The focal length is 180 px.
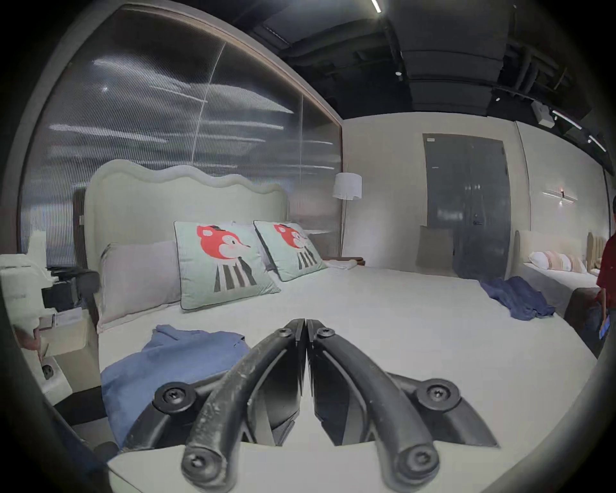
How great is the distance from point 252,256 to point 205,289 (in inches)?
10.17

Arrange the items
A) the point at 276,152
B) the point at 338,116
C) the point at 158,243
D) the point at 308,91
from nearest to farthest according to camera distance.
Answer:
the point at 158,243, the point at 276,152, the point at 308,91, the point at 338,116

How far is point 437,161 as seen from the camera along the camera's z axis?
6.775ft

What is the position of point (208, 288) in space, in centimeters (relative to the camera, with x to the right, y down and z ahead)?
(-34.7, 14.4, 56.9)

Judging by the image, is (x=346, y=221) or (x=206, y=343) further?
(x=346, y=221)

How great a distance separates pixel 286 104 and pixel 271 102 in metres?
0.261

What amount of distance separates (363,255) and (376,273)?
1.742m

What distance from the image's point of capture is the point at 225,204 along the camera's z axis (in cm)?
110.2

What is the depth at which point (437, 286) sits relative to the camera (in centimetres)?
81.0

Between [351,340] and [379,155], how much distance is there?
2889 mm

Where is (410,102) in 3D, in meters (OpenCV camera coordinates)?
(1.605, -2.253, 1.943)

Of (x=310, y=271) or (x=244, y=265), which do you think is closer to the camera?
(x=244, y=265)

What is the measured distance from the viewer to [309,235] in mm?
2145

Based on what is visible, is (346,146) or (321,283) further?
(346,146)

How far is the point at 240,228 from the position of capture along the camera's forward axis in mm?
876

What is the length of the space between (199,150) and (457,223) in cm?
305.6

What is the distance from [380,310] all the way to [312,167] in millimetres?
1955

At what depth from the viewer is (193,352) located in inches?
11.88

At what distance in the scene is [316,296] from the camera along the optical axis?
2.472 ft

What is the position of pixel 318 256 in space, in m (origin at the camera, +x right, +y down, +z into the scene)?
(0.070, 0.064, 1.202)

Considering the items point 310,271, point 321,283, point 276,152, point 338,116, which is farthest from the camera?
point 338,116

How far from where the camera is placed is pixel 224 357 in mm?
320

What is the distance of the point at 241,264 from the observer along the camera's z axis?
2.286 feet
